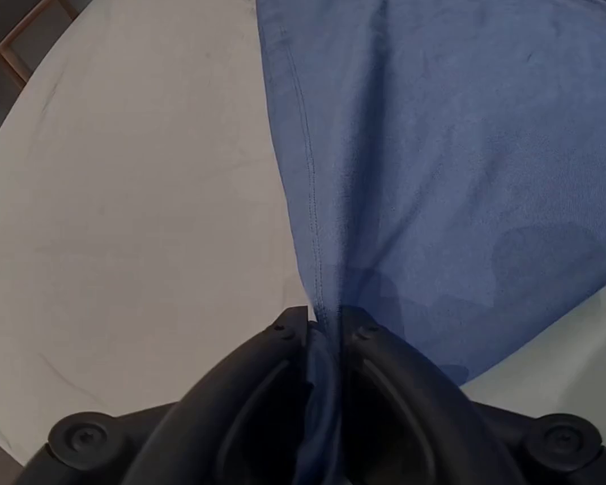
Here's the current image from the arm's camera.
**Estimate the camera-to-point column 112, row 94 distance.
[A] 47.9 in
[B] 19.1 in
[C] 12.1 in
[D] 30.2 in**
C

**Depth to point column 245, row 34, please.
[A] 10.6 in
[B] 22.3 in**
A

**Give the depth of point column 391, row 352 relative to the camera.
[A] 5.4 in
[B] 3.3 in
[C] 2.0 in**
B

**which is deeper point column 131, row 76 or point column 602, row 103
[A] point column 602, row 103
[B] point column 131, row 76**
B

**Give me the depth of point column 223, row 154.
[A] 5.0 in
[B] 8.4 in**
B

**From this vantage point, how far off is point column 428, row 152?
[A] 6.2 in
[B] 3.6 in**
A

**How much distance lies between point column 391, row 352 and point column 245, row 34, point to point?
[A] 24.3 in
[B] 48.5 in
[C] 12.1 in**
C

